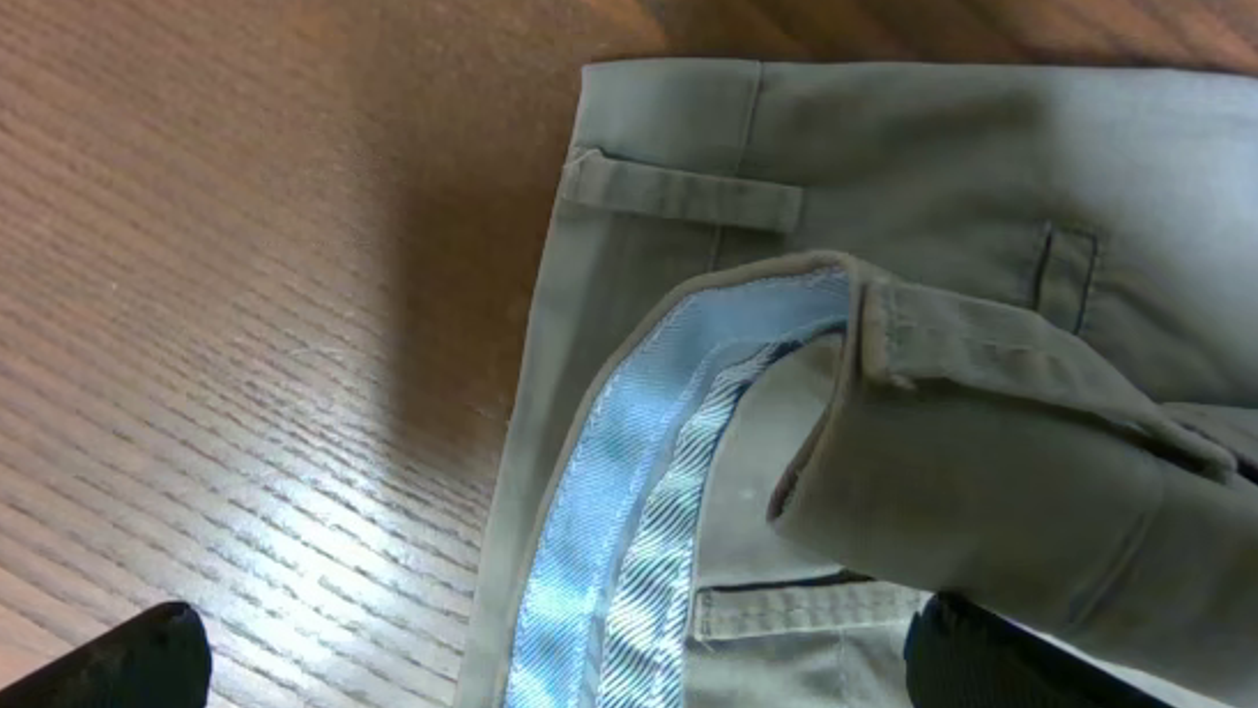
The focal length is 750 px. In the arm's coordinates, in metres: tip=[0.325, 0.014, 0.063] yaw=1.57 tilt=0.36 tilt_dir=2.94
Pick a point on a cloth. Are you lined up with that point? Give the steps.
Cloth: at (1001, 435)
Going straight down, the gripper lands at: (529, 491)
Error right in the image ≈ 0.057 m
Error up in the image ≈ 0.027 m
Image right, in the arm's axes = (cos(yaw), sin(yaw)) = (cos(1.57), sin(1.57)) = (0.001, 1.000)
Image up, in the arm's axes = (-sin(yaw), cos(yaw)) = (-1.000, 0.001)
Move = error right · image right + error up · image up = 0.057 · (0.001, 1.000) + 0.027 · (-1.000, 0.001) = (-0.027, 0.057) m
Target = tip + move = (0.325, 0.014) + (-0.027, 0.057) = (0.298, 0.071) m
Distance to move = √((-0.027)² + 0.057²) = 0.063 m
Lined up (within 0.02 m)? 0.063 ≥ 0.02, so no
